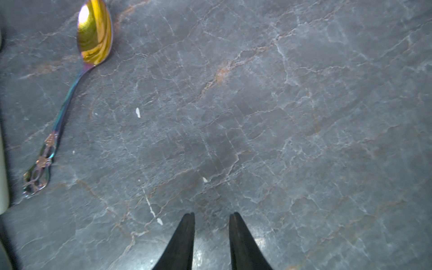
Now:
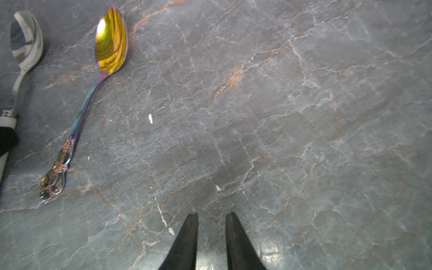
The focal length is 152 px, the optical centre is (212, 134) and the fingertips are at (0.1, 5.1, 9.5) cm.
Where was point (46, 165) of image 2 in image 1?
[27, 160]
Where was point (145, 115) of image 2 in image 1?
[132, 109]
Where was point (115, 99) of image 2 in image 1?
[101, 92]
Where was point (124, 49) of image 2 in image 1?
[109, 40]
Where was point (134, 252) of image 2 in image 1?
[123, 243]
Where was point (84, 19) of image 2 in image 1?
[64, 4]
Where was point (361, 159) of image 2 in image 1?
[334, 152]
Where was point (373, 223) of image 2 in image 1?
[341, 208]
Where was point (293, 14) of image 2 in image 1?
[279, 14]
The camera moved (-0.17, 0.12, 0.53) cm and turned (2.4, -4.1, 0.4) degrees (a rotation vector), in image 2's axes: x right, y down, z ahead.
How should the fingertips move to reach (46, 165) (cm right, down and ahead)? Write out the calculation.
Same point in image 1: (27, 160)
Lens distortion: small
With the camera's turn undone = (27, 160) rotated by (-2.4, 4.1, -0.4) degrees = (51, 165)
Shift in x = 51 − 46 = 5 px, too small to triangulate
Depth by eye ≈ 13.4 cm
Right of the camera = (x − centre x) × depth ÷ focal length = (46 − 212) × 13.4 ÷ 152 = -14.6 cm
Down from the camera = (y − centre y) × depth ÷ focal length = (165 − 134) × 13.4 ÷ 152 = 2.7 cm
From the fingertips = (right, down, depth) − fingertips = (-14.6, 2.7, 13.4) − (0.1, 5.1, 9.5) = (-14.7, -2.4, 3.9) cm
Between the fingers? no
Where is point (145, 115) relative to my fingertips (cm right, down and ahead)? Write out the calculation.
Same point in image 1: (132, 109)
Lens distortion: small
With the camera's turn undone = (132, 109) rotated by (-2.4, 4.1, -0.4) degrees = (146, 117)
Shift in y = 117 − 115 = 2 px, too small to triangulate
Depth by eye ≈ 13.9 cm
Right of the camera = (x − centre x) × depth ÷ focal length = (145 − 212) × 13.9 ÷ 152 = -6.1 cm
Down from the camera = (y − centre y) × depth ÷ focal length = (115 − 134) × 13.9 ÷ 152 = -1.7 cm
From the fingertips = (right, down, depth) − fingertips = (-6.1, -1.7, 13.9) − (0.1, 5.1, 9.5) = (-6.2, -6.8, 4.4) cm
Between the fingers? no
